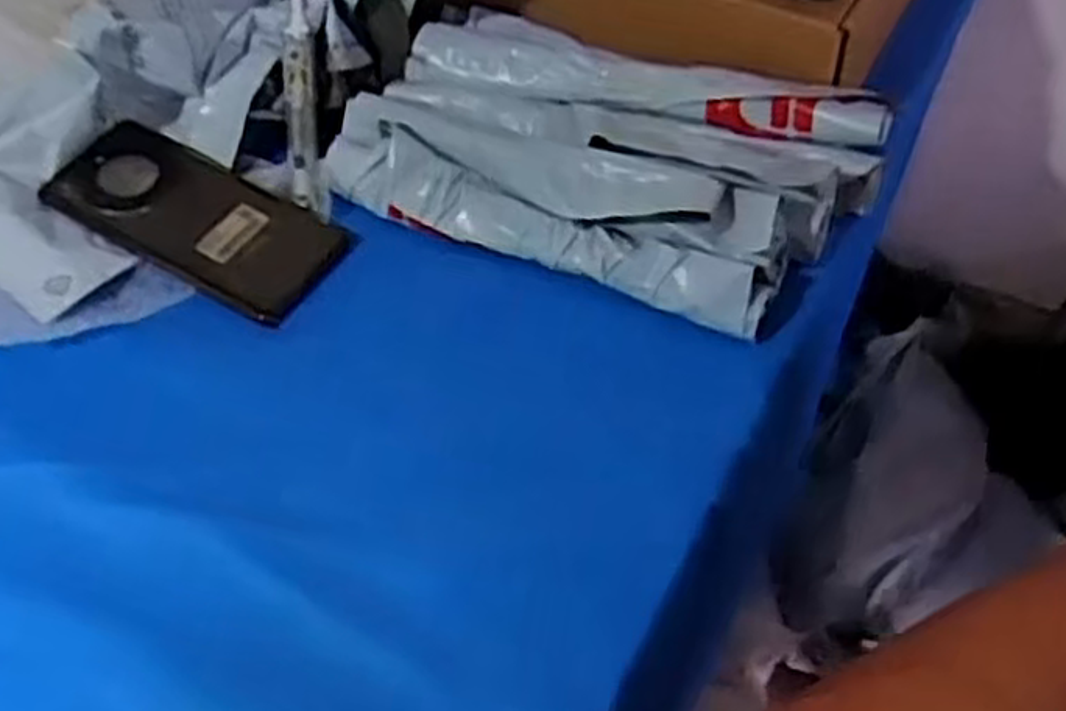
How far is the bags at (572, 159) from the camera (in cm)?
62.0
